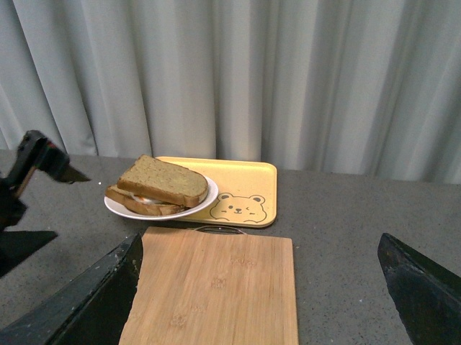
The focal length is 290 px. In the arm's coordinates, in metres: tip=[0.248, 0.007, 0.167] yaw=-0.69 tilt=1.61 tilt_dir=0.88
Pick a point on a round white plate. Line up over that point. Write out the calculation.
Round white plate: pixel (192, 209)
Where the gripper would land: below the picture
Error right in the picture ≈ -0.079 m
Error up in the picture ≈ 0.315 m
Picture right, in the arm's axes = (cos(yaw), sin(yaw)) = (cos(-0.69), sin(-0.69)) = (0.771, -0.637)
Picture up, in the arm's axes = (-sin(yaw), cos(yaw)) = (0.637, 0.771)
Move = error right × picture right + error up × picture up = -0.079 × (0.771, -0.637) + 0.315 × (0.637, 0.771) = (0.140, 0.293) m
Goal = tip + move = (0.248, 0.007) + (0.140, 0.293) = (0.388, 0.300) m
Distance to move = √(0.140² + 0.293²) = 0.325 m
Already lined up (within 0.02 m)? 0.325 ≥ 0.02, so no
